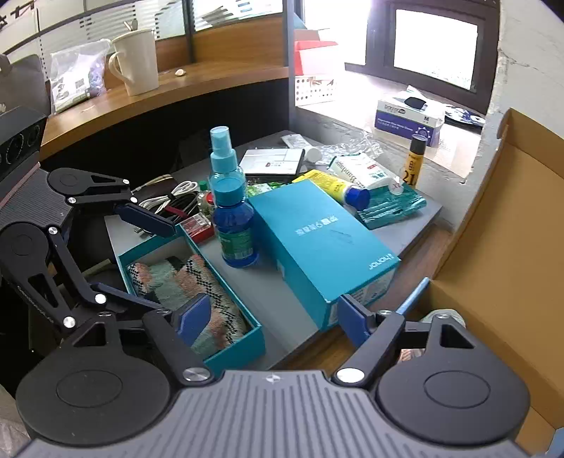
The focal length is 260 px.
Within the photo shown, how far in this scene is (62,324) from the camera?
0.102 meters

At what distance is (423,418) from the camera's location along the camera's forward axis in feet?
0.107

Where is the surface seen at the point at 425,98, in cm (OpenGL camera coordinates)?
(39.2, 35.6, -53.0)

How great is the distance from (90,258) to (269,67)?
1.022 m

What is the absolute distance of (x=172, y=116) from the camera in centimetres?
86.6

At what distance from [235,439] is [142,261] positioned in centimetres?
27.4

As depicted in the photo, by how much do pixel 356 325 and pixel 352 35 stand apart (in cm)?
166.4

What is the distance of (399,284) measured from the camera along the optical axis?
0.993 ft

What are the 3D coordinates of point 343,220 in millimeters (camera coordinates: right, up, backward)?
(72, 16, -268)

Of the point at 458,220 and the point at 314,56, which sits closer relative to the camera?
the point at 458,220

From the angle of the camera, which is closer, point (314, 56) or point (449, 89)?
point (314, 56)

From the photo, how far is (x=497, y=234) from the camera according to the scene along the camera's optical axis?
8.58 inches

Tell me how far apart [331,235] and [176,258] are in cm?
17.3

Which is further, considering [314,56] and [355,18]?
[355,18]

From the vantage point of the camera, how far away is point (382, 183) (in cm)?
36.3

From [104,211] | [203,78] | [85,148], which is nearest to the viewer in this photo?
[104,211]

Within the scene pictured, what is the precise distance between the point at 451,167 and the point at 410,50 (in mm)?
1073

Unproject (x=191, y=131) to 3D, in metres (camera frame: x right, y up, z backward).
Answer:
(-0.328, 0.414, -0.952)

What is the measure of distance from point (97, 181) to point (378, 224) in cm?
33.9

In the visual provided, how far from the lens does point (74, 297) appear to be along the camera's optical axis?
12.2 cm

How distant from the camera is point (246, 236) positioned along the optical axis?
275mm

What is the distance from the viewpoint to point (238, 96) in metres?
0.479

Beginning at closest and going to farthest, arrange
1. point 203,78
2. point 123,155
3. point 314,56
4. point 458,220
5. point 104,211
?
point 104,211, point 458,220, point 203,78, point 314,56, point 123,155
